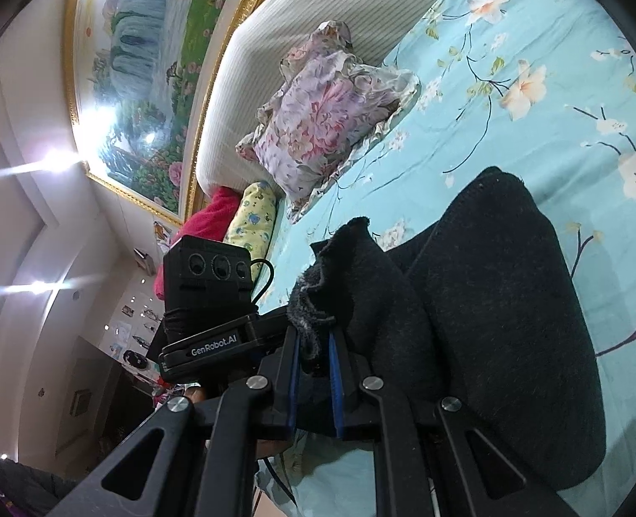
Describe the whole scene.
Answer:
A black gripper is holding a dark piece of fabric over a bed covered with a light blue floral sheet. A ruffled floral pillow and other colorful items lie near a pale ribbed surface at the edge of the bed. Beyond it are a large framed painting, white walls and bright ceiling lights.
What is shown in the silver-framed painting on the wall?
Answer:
The painting's frame is gold, not silver, and it shows a waterfall with greenery and flowers.
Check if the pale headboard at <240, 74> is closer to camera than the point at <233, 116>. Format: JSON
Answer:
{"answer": true}
